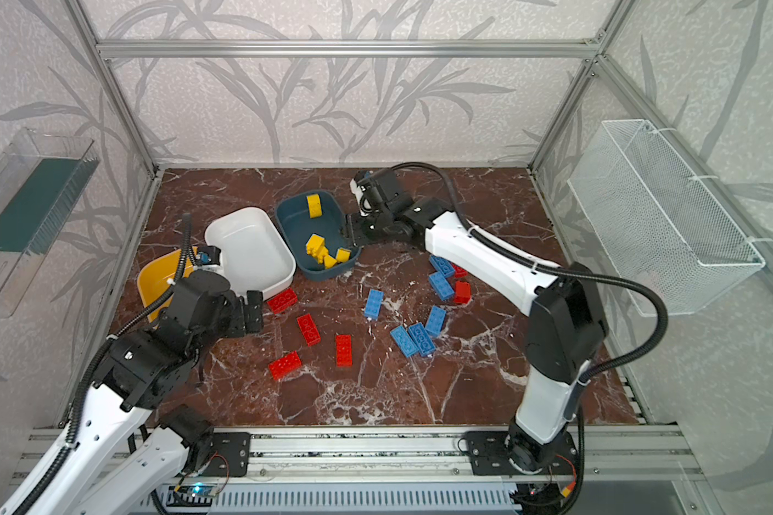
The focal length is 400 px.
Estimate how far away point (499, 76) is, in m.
1.051
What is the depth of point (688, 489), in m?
0.716
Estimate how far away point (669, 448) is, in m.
0.768
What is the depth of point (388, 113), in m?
1.139
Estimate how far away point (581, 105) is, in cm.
106.7
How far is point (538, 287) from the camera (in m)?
0.489
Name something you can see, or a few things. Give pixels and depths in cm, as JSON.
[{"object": "red lego brick", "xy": [289, 363], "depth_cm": 84.0}, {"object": "blue lego brick", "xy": [374, 303], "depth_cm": 93.5}, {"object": "blue lego brick", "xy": [435, 323], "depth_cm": 90.3}]
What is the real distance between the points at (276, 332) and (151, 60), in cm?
72.6
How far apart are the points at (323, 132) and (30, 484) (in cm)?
95.7
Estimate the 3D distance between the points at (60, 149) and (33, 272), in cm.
36.2
